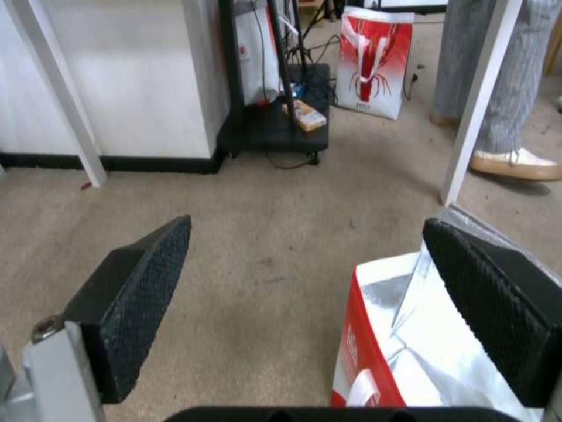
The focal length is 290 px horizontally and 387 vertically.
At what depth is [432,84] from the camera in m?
1.467

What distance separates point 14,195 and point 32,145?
161mm

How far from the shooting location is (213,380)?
55.5 cm

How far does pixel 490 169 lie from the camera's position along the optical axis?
927mm

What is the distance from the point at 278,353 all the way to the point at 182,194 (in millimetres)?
566

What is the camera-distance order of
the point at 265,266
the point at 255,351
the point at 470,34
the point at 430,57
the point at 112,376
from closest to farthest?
1. the point at 112,376
2. the point at 255,351
3. the point at 265,266
4. the point at 470,34
5. the point at 430,57

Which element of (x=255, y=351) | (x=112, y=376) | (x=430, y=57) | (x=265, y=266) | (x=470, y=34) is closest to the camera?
(x=112, y=376)

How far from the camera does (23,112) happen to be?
1012mm

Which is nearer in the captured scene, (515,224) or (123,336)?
(123,336)

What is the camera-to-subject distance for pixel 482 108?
70.5 cm

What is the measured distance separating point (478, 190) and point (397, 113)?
0.477 meters

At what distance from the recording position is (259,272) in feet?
2.407

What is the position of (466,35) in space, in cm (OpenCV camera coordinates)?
(65.8, -47.3, 100.1)

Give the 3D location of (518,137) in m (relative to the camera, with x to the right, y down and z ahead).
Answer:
(0.755, -0.178, 0.893)

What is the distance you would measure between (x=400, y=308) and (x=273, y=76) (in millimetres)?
869

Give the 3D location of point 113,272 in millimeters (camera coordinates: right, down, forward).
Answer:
(-47, 13, 79)

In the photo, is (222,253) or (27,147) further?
(27,147)

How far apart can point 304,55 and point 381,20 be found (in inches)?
14.62

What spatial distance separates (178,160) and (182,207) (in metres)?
0.171

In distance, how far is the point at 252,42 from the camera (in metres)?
1.004

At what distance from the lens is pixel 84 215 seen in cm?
92.2

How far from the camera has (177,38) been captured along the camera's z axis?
2.680ft

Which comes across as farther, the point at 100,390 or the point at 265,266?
the point at 265,266
